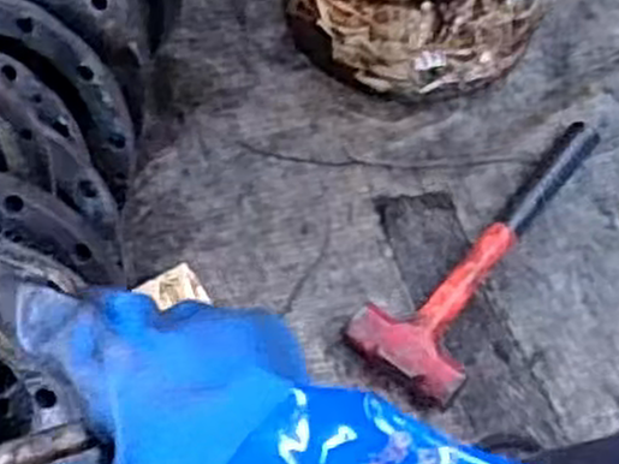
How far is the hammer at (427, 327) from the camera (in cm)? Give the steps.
Opposite edges: (579, 121), (390, 374)
Physical size across the line of sight ~ 28.7 cm
Size in pixels = sqrt((579 - 390)**2 + (374 - 121)**2) = 316 px
Focal length ~ 960 px
Depth = focal length * physical size / size in pixels = 960 * 28.7 / 316 = 87.2 cm
